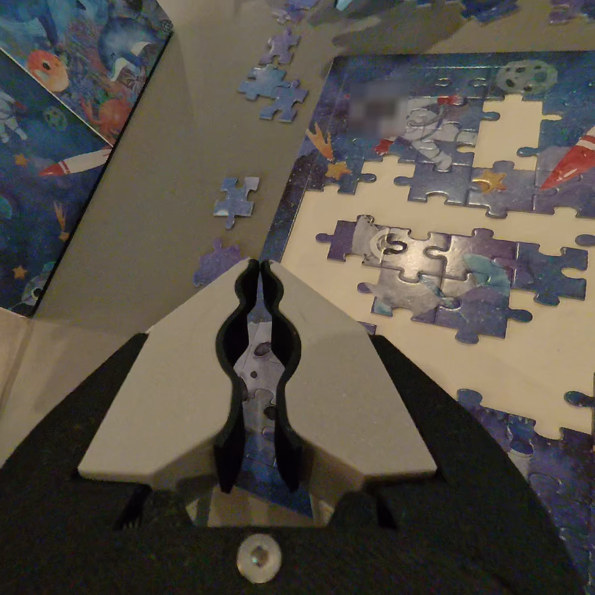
The space jigsaw board located at x=331, y=205 and the surface at x=281, y=488: distance?
a. 0.162 m b. 0.350 m
a. 0.162 m
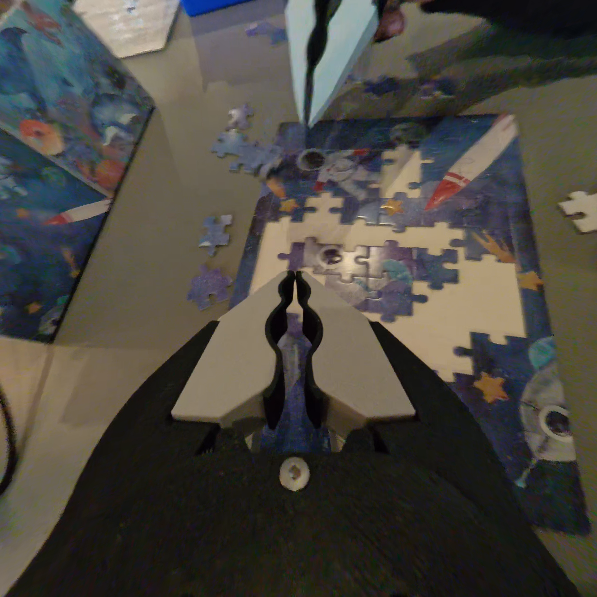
The space jigsaw board located at x=422, y=325 and the surface at x=264, y=447: distance?
a. 0.051 m b. 0.032 m c. 0.129 m d. 0.081 m
c. 0.129 m
